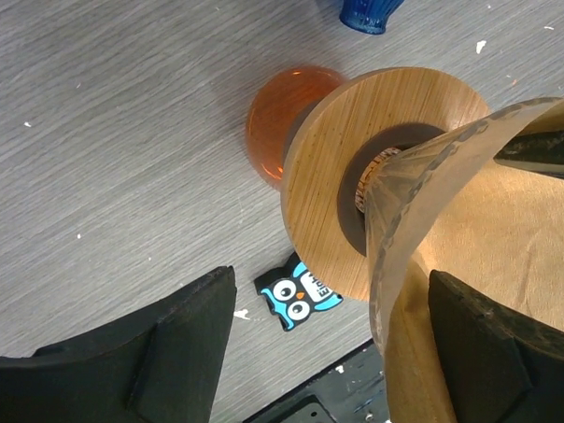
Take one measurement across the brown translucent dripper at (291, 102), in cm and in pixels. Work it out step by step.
Physical size ≈ 7.8 cm
Edge pixels: (253, 165), (314, 66)
Apparent size = √((314 - 253)² + (165 - 66)²) = 116 px
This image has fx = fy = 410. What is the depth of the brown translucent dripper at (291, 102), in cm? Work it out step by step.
Depth = focal length · physical size / apparent size = 410 · 7.8 / 116 = 27.6 cm
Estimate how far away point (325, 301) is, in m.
0.324
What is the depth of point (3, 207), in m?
0.242
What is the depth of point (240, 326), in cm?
32.9
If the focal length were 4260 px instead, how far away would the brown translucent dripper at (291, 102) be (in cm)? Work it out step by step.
Depth = focal length · physical size / apparent size = 4260 · 7.8 / 116 = 286.4 cm
